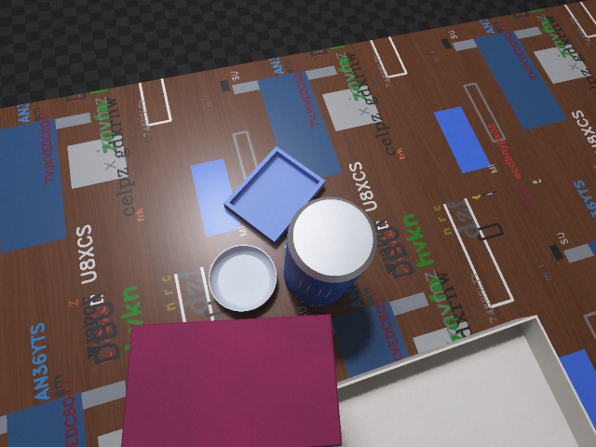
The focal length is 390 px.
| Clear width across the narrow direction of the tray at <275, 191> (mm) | 59 |
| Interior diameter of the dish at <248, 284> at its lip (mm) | 63 |
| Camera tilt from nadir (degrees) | 21 |
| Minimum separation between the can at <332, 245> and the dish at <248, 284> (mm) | 7 |
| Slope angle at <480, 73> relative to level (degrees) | 0 |
